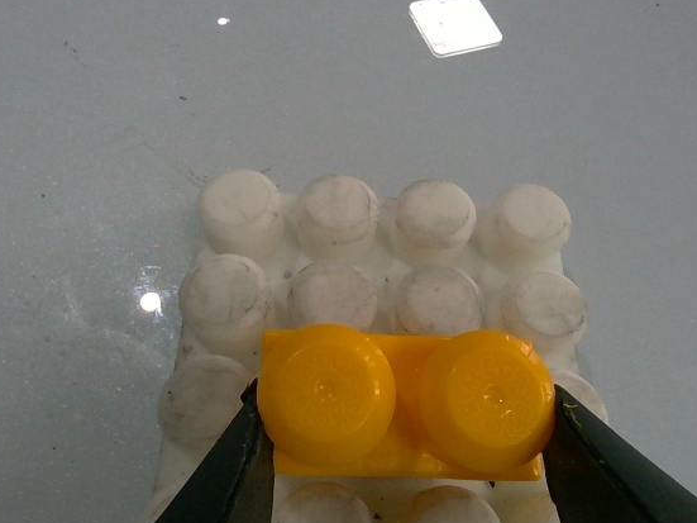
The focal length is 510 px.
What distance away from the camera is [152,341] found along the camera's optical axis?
6.52 inches

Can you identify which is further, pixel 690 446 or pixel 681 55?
pixel 681 55

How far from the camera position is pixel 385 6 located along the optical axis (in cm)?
25.1

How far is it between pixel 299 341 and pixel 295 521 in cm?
5.4

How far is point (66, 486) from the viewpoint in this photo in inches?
5.68

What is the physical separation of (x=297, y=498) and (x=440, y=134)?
153 millimetres

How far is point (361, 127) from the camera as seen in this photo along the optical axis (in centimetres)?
21.3

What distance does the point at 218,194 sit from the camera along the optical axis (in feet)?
0.53

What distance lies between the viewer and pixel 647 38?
0.25 m

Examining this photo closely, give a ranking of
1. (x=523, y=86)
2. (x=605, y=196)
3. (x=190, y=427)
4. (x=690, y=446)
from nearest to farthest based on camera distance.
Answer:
(x=190, y=427) → (x=690, y=446) → (x=605, y=196) → (x=523, y=86)

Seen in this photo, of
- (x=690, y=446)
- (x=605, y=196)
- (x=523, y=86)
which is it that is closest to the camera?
(x=690, y=446)

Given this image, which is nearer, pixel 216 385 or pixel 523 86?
pixel 216 385

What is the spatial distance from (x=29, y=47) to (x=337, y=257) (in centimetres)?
18.1

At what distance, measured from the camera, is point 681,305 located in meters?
0.18

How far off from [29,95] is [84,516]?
17.0 centimetres

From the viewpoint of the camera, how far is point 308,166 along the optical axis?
202mm

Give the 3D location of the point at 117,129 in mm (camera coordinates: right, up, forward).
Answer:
(-94, 53, 207)

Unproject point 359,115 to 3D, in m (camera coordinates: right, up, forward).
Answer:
(0.005, 0.061, 0.216)

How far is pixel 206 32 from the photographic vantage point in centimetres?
23.6

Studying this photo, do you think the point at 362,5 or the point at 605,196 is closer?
the point at 605,196

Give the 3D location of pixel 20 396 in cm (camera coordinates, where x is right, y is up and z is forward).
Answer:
(-10.3, -4.3, 15.6)

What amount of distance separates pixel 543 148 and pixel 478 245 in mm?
74

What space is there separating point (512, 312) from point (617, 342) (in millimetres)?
57
